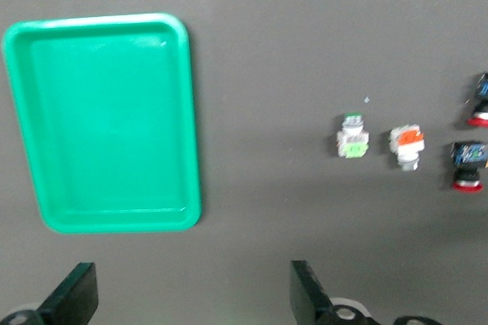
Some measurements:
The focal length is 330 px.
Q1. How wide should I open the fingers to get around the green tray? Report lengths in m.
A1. Approximately 0.274 meters

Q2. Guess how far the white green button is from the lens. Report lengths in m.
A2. Approximately 0.490 meters

